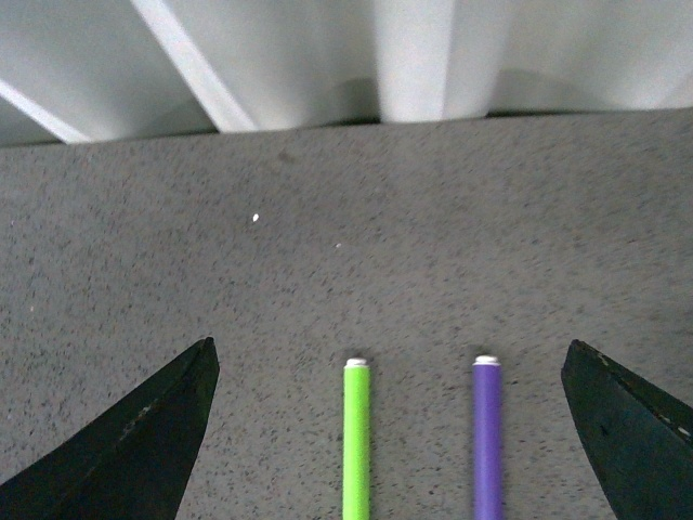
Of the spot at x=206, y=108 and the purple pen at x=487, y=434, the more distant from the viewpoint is the spot at x=206, y=108.
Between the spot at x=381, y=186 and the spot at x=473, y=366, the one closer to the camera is the spot at x=473, y=366.
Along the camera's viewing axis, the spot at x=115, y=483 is 2.5 inches out.
